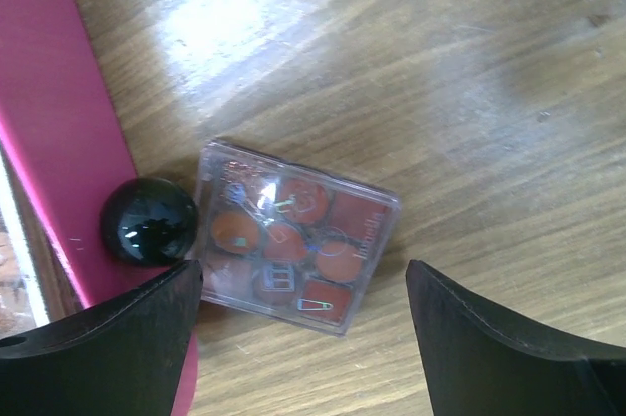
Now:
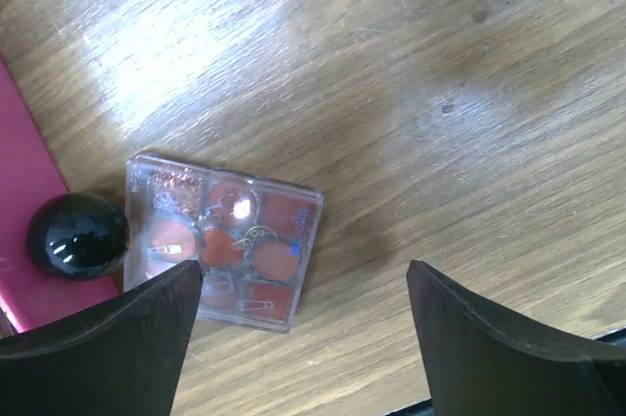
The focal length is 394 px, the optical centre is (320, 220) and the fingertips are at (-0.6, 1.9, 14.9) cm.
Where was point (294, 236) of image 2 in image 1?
[364, 239]
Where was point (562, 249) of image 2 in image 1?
out of view
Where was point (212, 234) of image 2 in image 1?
[280, 230]
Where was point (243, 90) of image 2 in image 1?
[330, 83]
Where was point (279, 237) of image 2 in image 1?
[349, 239]
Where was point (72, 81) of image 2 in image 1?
[154, 61]
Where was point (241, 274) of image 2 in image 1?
[304, 273]
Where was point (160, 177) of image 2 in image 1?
[233, 167]
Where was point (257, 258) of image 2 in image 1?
[322, 258]
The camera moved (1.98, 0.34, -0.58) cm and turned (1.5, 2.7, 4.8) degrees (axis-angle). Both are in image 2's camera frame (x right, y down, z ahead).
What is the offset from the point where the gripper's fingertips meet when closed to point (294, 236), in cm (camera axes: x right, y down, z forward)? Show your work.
In image 1: (364, 239)
Lens distortion: small
Corrected for the turn = (364, 239) rotated by (-1.5, -2.7, -4.8) degrees = (347, 246)
Disparity in x = 347 − 294 = 53 px
Pixels from centre = 347 − 320 = 27 px
Depth = (focal length × move right − pixels from centre × move ahead) ÷ disparity = (394 × 1.98 − 27 × (-0.58)) ÷ 53 = (780.12 − (-15.66)) ÷ 53 = 795.78 ÷ 53 = 15.0 cm
Right of the camera = (x − centre x) × depth ÷ focal length = (294 − 320) × 15.0 ÷ 394 = -1.0 cm
Down from the camera = (y − centre y) × depth ÷ focal length = (236 − 220) × 15.0 ÷ 394 = 0.6 cm
From the fingertips = (right, down, depth) − fingertips = (-1.0, 0.6, 15.0) − (-0.6, 1.9, 14.9) = (-0.4, -1.3, 0.1) cm
Is that point where the fingertips would close? maybe
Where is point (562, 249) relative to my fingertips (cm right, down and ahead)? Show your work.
In image 1: out of view, so can't triangulate
Depth by eye ≈ 16.5 cm
Right of the camera ≈ 10.3 cm
Down from the camera ≈ 1.2 cm
From the fingertips = (right, down, depth) − fingertips = (10.3, 1.2, 16.5) − (-0.6, 1.9, 14.9) = (10.9, -0.7, 1.6) cm
Is that point where the fingertips would close? no
